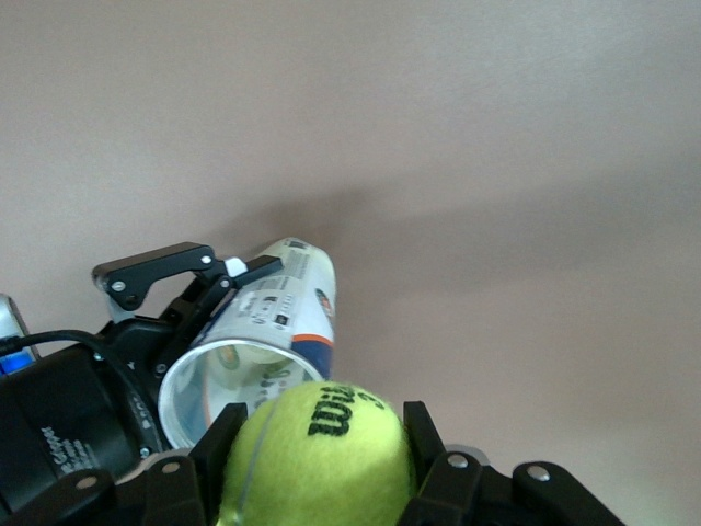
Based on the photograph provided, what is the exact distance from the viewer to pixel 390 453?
0.120 meters

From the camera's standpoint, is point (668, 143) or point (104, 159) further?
point (104, 159)

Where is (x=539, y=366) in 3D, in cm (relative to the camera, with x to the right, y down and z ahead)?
(19.1, 10.4, 43.3)

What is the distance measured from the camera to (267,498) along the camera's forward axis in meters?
0.108

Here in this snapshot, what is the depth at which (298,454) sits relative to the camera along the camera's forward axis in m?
0.113

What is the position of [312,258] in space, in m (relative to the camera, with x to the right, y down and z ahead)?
(-0.035, -0.006, 0.365)

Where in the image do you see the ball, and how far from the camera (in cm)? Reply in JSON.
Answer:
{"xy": [318, 456], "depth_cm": 11.2}

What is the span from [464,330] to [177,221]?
30.1 centimetres

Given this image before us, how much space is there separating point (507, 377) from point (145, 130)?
0.426m

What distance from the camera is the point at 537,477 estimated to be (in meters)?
0.101

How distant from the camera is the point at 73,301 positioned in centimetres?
44.0

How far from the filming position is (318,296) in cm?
29.6

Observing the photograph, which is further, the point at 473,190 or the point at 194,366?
the point at 473,190

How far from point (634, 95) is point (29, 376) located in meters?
0.470

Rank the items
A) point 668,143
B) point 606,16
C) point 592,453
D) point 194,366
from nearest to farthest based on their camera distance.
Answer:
point 194,366, point 606,16, point 668,143, point 592,453

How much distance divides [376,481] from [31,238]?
0.457 meters

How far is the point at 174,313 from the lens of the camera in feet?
0.962

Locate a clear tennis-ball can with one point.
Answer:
(257,329)

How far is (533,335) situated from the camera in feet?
1.387
